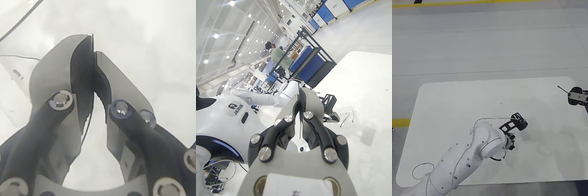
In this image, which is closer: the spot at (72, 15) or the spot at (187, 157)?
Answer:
That's the spot at (187, 157).
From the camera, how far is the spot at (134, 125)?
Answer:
8.7 centimeters or so.
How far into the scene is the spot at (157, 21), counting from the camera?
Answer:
Close to 19.1 centimeters.
